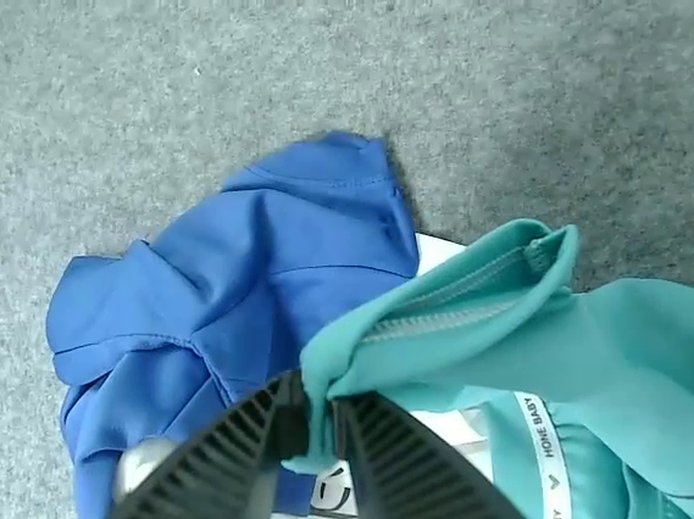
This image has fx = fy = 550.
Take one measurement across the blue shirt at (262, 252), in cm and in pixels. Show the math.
Physical span ~ 20.4 cm
Opposite edges: (62, 409), (386, 156)
Span in the image = sqrt((386 - 62)**2 + (409 - 156)**2) = 411 px
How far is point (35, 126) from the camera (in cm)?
37.1
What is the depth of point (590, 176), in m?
0.259
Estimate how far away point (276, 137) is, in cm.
31.3
